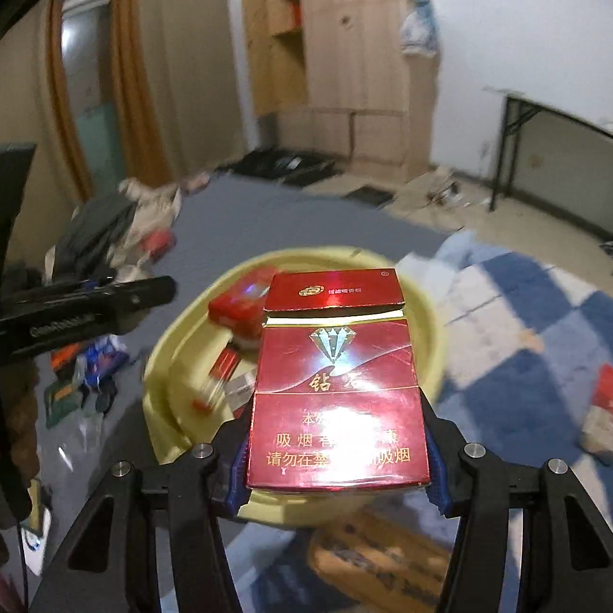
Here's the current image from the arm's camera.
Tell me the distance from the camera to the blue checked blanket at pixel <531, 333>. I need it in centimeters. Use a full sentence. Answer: In this image, the depth of the blue checked blanket at pixel <531, 333> is roughly 28.4 cm.
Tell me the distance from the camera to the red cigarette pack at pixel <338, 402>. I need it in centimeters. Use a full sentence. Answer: In this image, the depth of the red cigarette pack at pixel <338, 402> is roughly 9.2 cm.
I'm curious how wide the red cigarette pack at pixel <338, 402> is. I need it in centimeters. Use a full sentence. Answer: Width-wise, the red cigarette pack at pixel <338, 402> comes in at 5.4 cm.
